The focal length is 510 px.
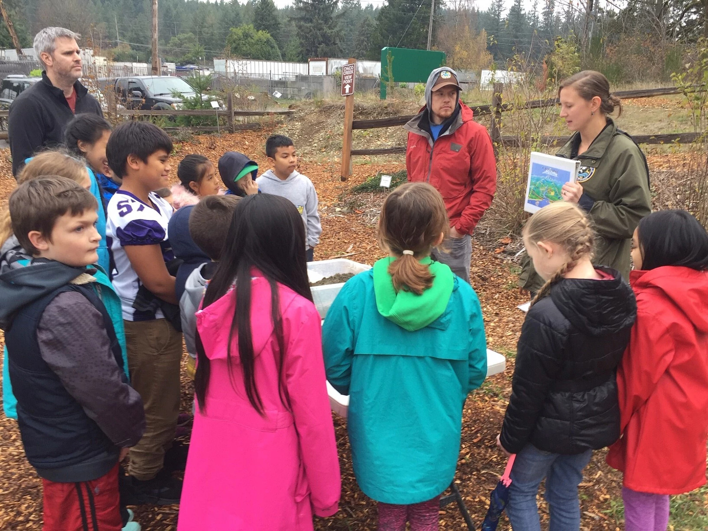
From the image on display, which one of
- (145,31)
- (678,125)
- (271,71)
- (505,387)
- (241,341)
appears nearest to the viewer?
(241,341)

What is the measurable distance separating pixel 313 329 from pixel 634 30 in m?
20.0

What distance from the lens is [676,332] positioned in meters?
1.84

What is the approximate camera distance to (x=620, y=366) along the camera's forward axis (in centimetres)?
196

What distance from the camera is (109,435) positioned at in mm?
1815

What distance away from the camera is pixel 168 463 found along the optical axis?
2857 mm

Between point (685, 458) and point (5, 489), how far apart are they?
10.8 ft

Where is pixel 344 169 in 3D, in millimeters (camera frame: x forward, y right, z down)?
(10195, -181, -1910)

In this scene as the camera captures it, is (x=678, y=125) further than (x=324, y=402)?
Yes

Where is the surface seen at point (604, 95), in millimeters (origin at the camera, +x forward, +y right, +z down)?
(2770, 1355, -921)

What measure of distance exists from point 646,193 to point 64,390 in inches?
108

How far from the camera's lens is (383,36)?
41.3m

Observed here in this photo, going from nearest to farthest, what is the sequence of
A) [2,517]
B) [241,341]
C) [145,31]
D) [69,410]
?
[241,341] → [69,410] → [2,517] → [145,31]

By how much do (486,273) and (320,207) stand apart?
3.77 meters

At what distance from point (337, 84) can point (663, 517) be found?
26.8 m

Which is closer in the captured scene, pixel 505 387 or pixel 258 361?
pixel 258 361

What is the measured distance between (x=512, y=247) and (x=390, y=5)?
39982mm

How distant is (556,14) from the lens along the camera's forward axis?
15227mm

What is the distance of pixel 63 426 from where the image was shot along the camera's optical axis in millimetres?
1800

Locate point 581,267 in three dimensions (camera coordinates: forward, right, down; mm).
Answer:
(1885, 839, 6)

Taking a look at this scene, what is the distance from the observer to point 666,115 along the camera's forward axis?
11.5 m

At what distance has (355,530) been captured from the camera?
251 centimetres
